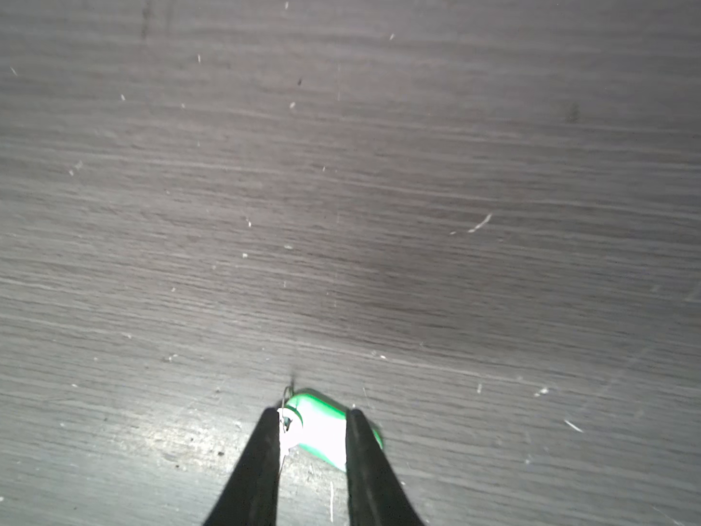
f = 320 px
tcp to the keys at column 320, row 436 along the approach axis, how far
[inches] about 1.3in
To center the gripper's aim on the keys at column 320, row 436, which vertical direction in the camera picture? down
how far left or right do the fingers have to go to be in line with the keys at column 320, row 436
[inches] 0.2in to the right
